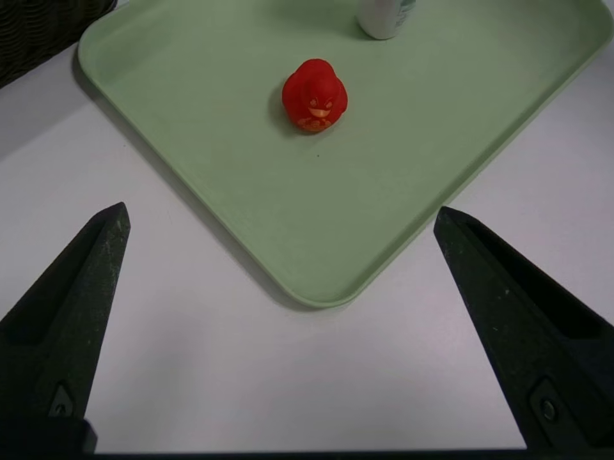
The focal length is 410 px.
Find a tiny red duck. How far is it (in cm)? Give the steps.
Location: (313, 96)
Edge pixels: (296, 70), (331, 124)
Size in pixels = √((331 − 296)² + (124 − 70)²) = 64 px
Actual size ≈ 4.5 cm
Depth = focal length × actual size ÷ size in pixels = 410 × 4.5 ÷ 64 = 28.8 cm
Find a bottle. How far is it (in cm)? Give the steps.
Location: (372, 20)
Edge pixels: (357, 19), (405, 19)
Size in pixels = 405 − 357 = 48 px
Actual size ≈ 3.6 cm
Depth = focal length × actual size ÷ size in pixels = 410 × 3.6 ÷ 48 = 30.8 cm
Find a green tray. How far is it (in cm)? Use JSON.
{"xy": [324, 199], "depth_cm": 28.7}
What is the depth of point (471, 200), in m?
0.298
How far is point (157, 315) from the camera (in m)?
0.256
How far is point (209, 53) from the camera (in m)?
0.316
